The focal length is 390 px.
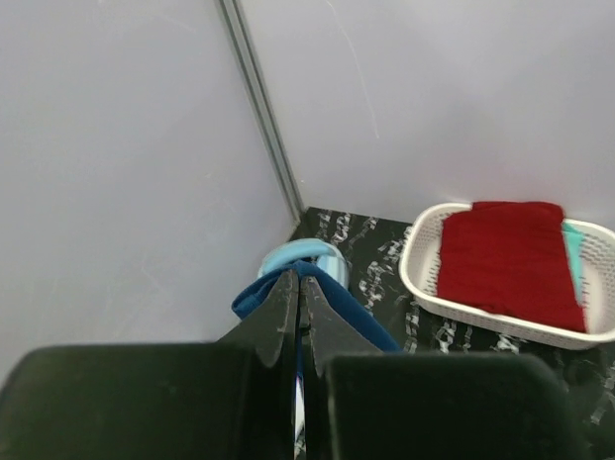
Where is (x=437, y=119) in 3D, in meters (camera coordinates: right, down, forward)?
(0.223, -0.190, 0.662)

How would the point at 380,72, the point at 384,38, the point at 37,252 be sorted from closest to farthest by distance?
the point at 37,252 → the point at 384,38 → the point at 380,72

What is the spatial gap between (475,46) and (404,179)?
0.964 ft

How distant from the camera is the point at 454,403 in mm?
32

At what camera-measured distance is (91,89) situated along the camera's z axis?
485 millimetres

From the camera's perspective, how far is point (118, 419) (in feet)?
0.101

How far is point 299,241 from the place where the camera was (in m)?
0.861

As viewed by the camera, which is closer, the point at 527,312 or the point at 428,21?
the point at 428,21

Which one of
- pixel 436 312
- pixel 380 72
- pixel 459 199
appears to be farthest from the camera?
pixel 459 199

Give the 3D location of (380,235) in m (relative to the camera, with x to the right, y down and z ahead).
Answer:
(0.166, 0.014, 0.878)

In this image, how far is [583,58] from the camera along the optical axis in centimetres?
50.9

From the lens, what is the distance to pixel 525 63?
0.541m

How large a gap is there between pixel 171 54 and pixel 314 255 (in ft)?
1.573

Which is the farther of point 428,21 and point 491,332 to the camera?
point 491,332

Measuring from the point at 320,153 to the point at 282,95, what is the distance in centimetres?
14.8

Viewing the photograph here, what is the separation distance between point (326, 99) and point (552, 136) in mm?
382

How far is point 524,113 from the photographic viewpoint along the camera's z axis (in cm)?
59.3

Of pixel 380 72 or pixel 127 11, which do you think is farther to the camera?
pixel 380 72

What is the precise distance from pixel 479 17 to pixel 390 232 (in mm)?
466

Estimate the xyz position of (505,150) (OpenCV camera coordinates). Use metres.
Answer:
(0.336, -0.134, 0.653)

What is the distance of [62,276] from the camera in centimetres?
49.4

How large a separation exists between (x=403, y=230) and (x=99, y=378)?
87.5 centimetres

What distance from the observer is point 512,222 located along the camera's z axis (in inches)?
28.17
